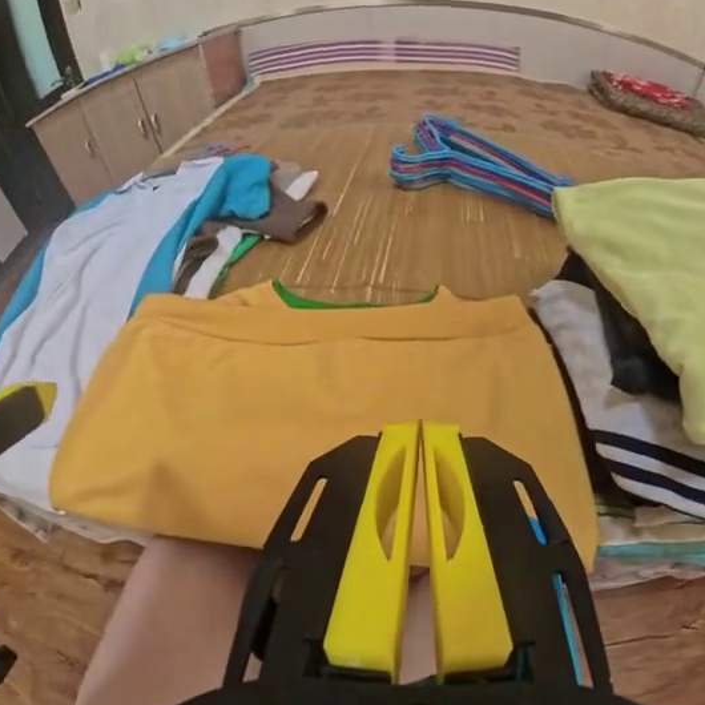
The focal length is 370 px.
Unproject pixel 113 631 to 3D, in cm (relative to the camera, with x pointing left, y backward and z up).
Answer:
(25.2, -26.0, -25.2)

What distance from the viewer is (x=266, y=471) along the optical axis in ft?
1.144

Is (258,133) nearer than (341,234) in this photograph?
No

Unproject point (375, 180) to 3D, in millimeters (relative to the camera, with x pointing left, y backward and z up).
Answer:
(-41, -791, 381)

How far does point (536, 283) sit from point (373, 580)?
56.6cm

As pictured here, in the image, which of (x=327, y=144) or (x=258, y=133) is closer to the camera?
(x=327, y=144)

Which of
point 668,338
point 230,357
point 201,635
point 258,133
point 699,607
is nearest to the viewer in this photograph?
point 668,338

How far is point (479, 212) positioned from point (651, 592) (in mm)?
1023

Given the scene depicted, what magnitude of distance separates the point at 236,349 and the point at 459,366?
27.4 centimetres

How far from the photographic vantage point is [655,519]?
252mm

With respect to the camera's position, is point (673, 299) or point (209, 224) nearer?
point (673, 299)

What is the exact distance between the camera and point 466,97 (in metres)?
1.275

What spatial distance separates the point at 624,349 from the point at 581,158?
2.980 ft

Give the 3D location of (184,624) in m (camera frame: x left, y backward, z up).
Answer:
(0.168, -0.267, -0.237)

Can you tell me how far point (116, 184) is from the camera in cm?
189.5

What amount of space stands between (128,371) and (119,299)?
189 millimetres

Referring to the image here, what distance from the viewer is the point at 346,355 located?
447mm

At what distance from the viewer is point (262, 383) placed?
42.9cm

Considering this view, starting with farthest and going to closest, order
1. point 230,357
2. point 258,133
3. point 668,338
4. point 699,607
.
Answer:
1. point 258,133
2. point 699,607
3. point 230,357
4. point 668,338

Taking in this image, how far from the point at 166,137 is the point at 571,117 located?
1859 millimetres

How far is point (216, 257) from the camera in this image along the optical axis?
610 millimetres

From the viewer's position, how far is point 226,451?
358 millimetres

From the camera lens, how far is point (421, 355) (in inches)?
16.95
